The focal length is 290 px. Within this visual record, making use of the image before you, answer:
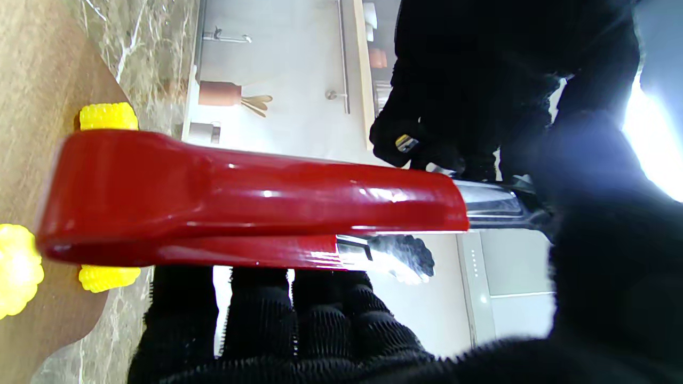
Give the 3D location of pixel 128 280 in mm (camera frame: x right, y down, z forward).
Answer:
(-185, 82, 265)

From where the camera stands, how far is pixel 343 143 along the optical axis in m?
0.78

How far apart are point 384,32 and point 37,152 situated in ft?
3.13

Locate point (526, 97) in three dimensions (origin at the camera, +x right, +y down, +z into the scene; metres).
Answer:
(0.099, -0.048, 0.147)

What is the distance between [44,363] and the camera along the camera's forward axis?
22.6 cm

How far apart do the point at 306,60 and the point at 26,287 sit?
81.0 cm

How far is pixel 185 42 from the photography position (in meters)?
0.57

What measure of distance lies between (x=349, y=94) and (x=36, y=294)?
762mm

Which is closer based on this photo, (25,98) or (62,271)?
(25,98)

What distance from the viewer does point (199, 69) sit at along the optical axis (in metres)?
0.75

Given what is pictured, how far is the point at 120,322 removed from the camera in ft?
1.14

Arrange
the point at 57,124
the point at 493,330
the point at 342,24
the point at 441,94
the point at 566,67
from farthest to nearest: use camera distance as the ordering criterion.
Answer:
the point at 342,24, the point at 493,330, the point at 57,124, the point at 441,94, the point at 566,67

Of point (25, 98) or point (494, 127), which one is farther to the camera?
point (25, 98)

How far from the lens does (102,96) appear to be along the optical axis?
0.904 feet

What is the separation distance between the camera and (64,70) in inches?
8.79

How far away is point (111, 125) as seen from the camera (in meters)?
0.24

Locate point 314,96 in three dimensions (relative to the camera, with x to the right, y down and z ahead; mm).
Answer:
(-48, -258, 800)

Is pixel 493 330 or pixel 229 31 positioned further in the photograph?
pixel 229 31

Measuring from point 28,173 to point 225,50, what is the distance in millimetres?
702

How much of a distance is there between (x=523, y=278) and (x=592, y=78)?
739mm

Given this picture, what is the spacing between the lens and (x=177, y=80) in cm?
53.2

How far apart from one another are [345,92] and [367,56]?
158 millimetres

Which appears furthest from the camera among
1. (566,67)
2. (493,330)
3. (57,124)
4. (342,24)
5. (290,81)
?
(342,24)
